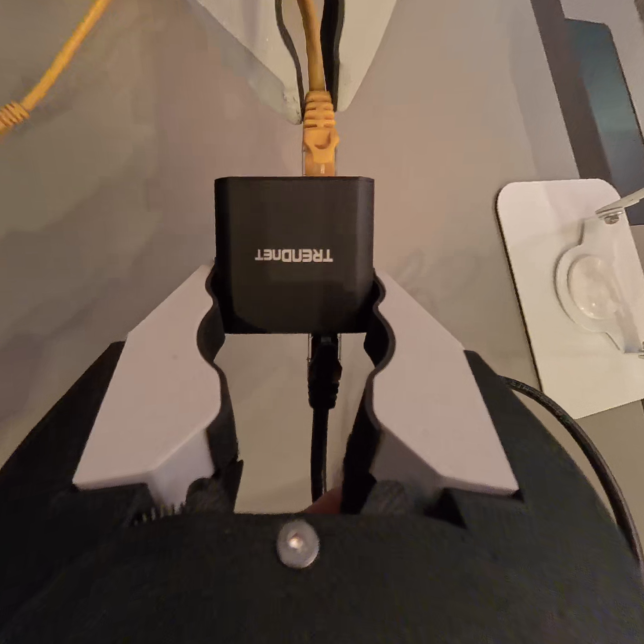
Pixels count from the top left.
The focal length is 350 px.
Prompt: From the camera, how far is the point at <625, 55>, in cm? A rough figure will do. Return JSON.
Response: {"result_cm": 44}

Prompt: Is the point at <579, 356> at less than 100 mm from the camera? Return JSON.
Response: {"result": false}

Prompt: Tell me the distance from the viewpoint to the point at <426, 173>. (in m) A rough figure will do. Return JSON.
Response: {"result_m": 0.33}

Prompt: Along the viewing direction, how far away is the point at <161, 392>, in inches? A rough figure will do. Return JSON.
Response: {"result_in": 3}

